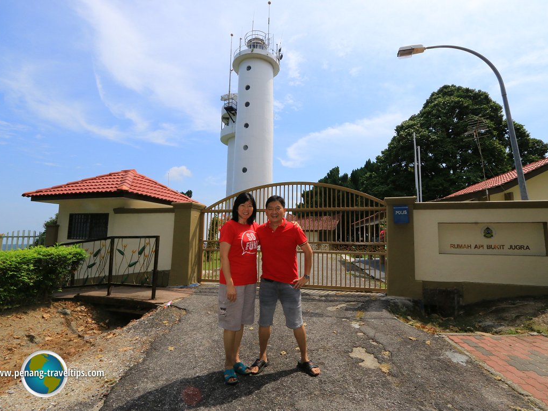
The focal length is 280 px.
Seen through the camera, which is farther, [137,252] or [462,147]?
[462,147]

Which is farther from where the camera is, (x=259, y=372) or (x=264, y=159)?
(x=264, y=159)

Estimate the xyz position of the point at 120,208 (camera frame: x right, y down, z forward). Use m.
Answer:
(-4.17, 0.09, 7.83)

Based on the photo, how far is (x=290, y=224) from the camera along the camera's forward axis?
9.81ft

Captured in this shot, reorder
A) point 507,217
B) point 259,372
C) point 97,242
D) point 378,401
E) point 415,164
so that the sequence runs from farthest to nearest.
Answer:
point 415,164 → point 97,242 → point 507,217 → point 259,372 → point 378,401

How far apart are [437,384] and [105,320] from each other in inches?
233

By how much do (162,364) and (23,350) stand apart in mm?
2835

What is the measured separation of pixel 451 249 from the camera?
5.80 meters

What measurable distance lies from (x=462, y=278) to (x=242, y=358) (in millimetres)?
4806

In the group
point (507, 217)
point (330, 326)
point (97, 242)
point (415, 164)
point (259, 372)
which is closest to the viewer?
point (259, 372)

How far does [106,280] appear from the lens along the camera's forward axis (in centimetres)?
777

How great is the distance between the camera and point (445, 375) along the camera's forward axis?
2.97m

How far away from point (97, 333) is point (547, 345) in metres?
7.22

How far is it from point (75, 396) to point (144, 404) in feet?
2.48

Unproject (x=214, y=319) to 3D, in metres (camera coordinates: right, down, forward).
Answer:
(-0.98, 1.88, 4.70)

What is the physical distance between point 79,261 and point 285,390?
5.64 m

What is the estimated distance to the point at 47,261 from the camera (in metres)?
5.66

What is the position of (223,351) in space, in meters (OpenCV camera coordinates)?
(-0.63, 1.82, 3.54)

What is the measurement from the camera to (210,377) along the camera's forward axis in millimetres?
2894

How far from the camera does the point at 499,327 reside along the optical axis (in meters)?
4.65

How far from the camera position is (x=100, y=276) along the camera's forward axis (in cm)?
777

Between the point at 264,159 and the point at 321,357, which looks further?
the point at 264,159

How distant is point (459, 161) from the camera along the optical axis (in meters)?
19.0
